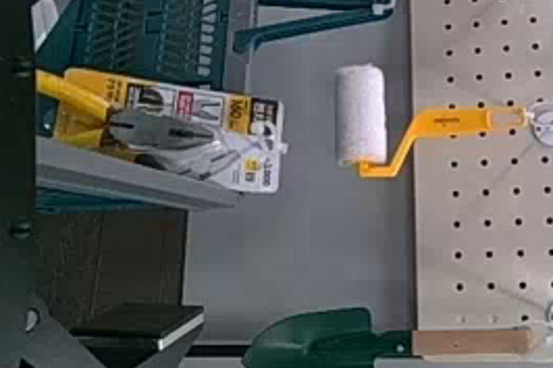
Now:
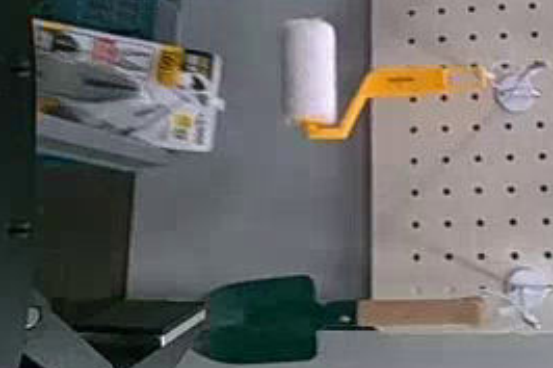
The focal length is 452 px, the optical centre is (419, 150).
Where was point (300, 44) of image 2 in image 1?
[352, 89]
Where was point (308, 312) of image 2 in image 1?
[366, 342]
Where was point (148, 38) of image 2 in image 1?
[219, 89]
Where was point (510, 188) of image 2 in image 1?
[548, 219]
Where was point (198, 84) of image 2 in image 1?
[267, 131]
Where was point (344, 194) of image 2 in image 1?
[387, 225]
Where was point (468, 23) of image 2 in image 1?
[504, 62]
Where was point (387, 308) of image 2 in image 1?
[438, 338]
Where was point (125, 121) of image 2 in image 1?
[203, 167]
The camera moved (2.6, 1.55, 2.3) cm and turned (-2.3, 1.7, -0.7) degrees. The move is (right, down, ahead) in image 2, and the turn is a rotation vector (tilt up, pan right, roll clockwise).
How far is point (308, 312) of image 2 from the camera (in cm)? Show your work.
Same point in image 1: (366, 342)
Lens distortion: small
Corrected for the turn = (366, 342) rotated by (2.3, -1.7, 0.7) degrees = (351, 321)
Shift in x = 351 - 308 = 43 px
Pixels from centre = 351 - 419 = -68 px
Depth = (focal length * move right - pixels from centre * move ahead) / shift = (452 * 2.6 - (-68) * 2.3) / 43 = (1175.2 - (-156.4)) / 43 = 1331.6 / 43 = 31.0 cm
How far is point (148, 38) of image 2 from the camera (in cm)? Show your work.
Same point in image 1: (219, 89)
Lens distortion: small
Corrected for the turn = (219, 89) rotated by (2.3, -1.7, 0.7) degrees = (202, 67)
Shift in x = 202 - 148 = 54 px
Pixels from centre = 202 - 419 = -217 px
Depth = (focal length * move right - pixels from centre * move ahead) / shift = (452 * 2.6 - (-217) * 2.3) / 54 = (1175.2 - (-499.1)) / 54 = 1674.3 / 54 = 31.0 cm
